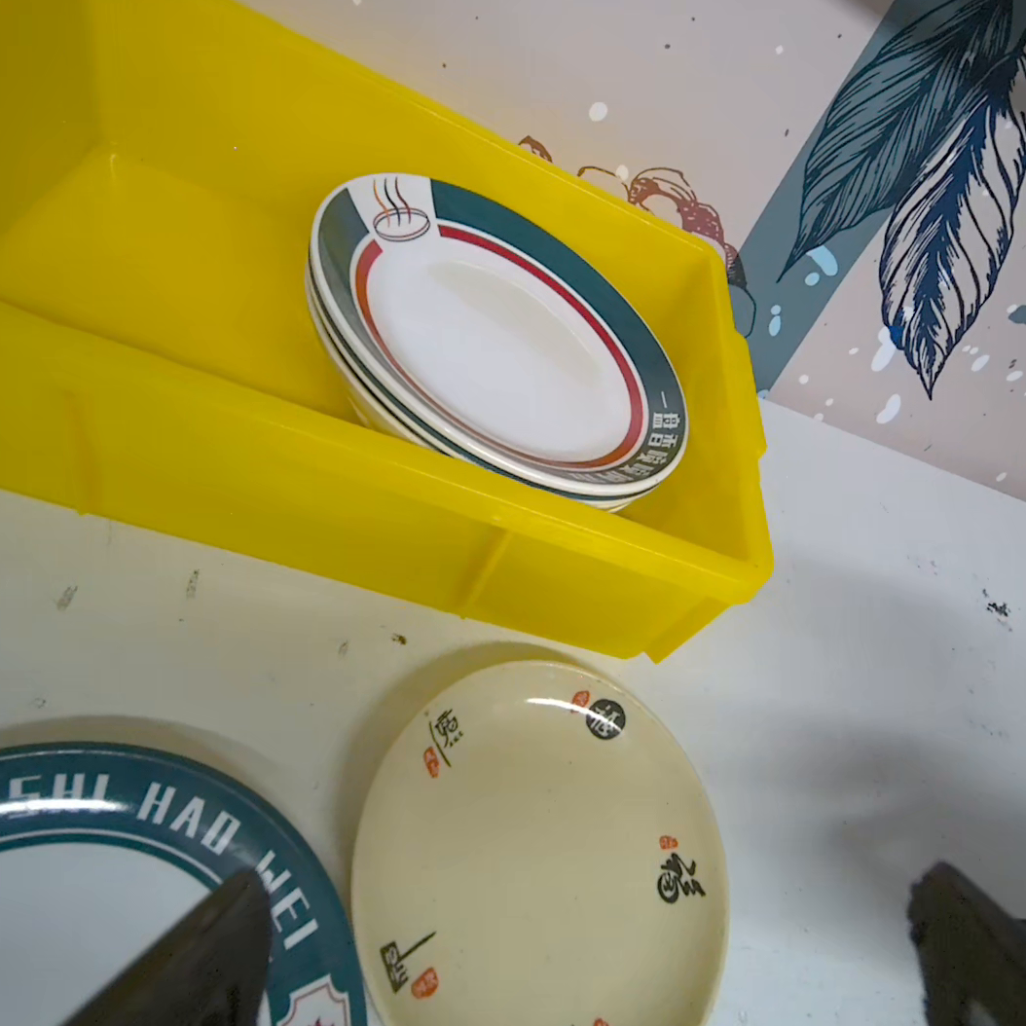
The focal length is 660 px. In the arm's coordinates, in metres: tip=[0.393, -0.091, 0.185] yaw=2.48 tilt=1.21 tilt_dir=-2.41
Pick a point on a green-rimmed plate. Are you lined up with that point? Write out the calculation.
Green-rimmed plate: pixel (12, 914)
Spot straight below the gripper: (368, 1021)
Gap right in the image ≈ -0.103 m
Gap up in the image ≈ 0.021 m
Image right, in the arm's axes = (cos(yaw), sin(yaw)) = (cos(2.48), sin(2.48)) = (-0.789, 0.614)
Image up, in the arm's axes = (-sin(yaw), cos(yaw)) = (-0.614, -0.789)
Move = gap right * image right + gap up * image up = -0.103 * (-0.789, 0.614) + 0.021 * (-0.614, -0.789) = (0.068, -0.080) m
Goal = tip + move = (0.393, -0.091) + (0.068, -0.080) = (0.461, -0.171) m
Distance to move = sqrt(0.068^2 + (-0.080)^2) = 0.105 m
Lined up (within 0.02 m)? 0.105 >= 0.02, so no
